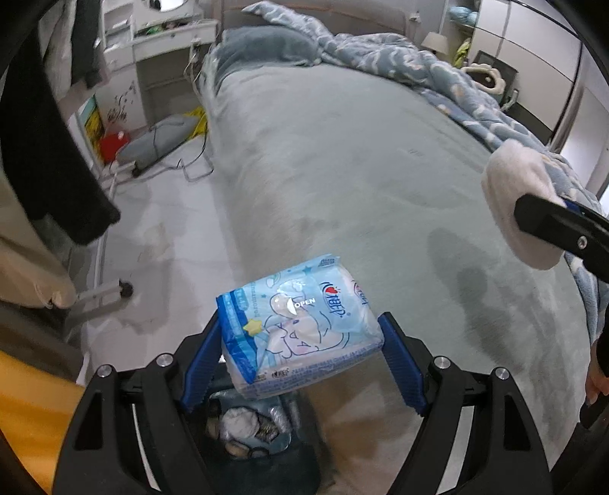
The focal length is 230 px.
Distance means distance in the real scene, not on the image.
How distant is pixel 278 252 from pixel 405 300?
0.478 feet

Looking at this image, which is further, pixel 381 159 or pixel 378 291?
pixel 381 159

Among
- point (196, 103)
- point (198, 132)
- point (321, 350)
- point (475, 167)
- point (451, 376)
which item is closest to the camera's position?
point (451, 376)

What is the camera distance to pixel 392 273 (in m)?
0.17

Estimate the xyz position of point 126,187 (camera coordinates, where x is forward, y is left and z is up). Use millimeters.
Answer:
(820, 813, 296)

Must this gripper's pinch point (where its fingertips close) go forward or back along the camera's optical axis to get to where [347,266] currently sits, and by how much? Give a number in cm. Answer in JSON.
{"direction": "forward", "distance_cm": 5.7}

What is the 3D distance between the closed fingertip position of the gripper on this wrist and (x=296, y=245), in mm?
105

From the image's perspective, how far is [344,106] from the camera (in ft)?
1.22

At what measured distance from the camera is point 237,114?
423 mm

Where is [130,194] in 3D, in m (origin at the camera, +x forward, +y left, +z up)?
(0.799, 0.757, 0.254)

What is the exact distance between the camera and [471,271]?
172 mm

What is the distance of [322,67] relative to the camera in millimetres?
652

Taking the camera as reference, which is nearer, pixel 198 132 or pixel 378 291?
pixel 378 291

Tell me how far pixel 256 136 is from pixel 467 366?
0.39 m

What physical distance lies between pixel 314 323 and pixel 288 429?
47.4 cm

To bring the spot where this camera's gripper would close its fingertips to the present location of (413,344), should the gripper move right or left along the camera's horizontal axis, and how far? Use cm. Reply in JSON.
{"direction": "right", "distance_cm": 4.6}

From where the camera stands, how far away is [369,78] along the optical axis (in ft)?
2.05

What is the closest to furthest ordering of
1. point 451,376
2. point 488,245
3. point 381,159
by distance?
point 451,376
point 488,245
point 381,159

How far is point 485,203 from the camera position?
0.24 m

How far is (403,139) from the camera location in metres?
0.31

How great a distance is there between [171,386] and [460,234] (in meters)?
0.26

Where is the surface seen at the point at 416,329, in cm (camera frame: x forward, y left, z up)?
(14.7, -8.1, -5.6)

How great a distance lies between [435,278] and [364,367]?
8.9 centimetres

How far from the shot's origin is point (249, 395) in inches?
3.42

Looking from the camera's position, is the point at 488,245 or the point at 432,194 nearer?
the point at 488,245

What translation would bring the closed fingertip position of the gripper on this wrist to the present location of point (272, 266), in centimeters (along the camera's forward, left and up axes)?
(13.8, 3.5, 1.8)

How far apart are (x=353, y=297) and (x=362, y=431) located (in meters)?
0.13
